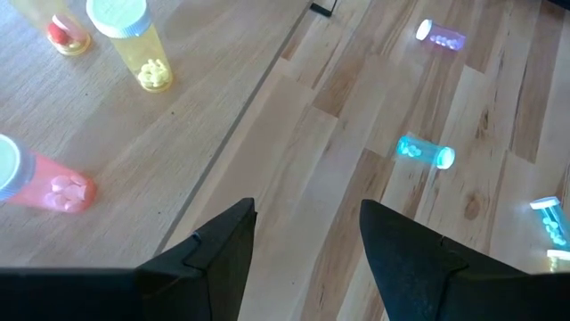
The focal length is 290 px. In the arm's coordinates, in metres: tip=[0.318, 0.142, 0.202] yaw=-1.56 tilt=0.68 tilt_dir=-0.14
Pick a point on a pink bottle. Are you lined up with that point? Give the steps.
Pink bottle: pixel (40, 184)
Going straight down, the gripper lands at: (274, 243)
Error right in the picture ~ -0.115 m
Error up in the picture ~ 0.015 m
Picture right, in the arm's axes = (cos(yaw), sin(yaw)) = (cos(-1.56), sin(-1.56)) = (0.011, -1.000)
Picture up, in the arm's axes = (-sin(yaw), cos(yaw)) = (1.000, 0.011)
Move = error right * picture right + error up * picture up = -0.115 * (0.011, -1.000) + 0.015 * (1.000, 0.011) = (0.014, 0.115) m
Target = tip + move = (0.318, 0.142) + (0.014, 0.115) = (0.332, 0.257) m
Distance to move = sqrt(0.014**2 + 0.115**2) = 0.116 m
Lined up (within 0.02 m)? 0.116 >= 0.02, so no
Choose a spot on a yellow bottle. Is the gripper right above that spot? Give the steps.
Yellow bottle: pixel (119, 17)
Going straight down, the gripper lands at: (274, 243)
Error right in the picture ~ -0.088 m
Error up in the picture ~ 0.091 m
Picture right, in the arm's axes = (cos(yaw), sin(yaw)) = (cos(-1.56), sin(-1.56)) = (0.011, -1.000)
Picture up, in the arm's axes = (-sin(yaw), cos(yaw)) = (1.000, 0.011)
Move = error right * picture right + error up * picture up = -0.088 * (0.011, -1.000) + 0.091 * (1.000, 0.011) = (0.090, 0.089) m
Target = tip + move = (0.318, 0.142) + (0.090, 0.089) = (0.408, 0.231) m
Distance to move = sqrt(0.090**2 + 0.089**2) = 0.127 m
Lined up (within 0.02 m)? 0.127 >= 0.02, so no
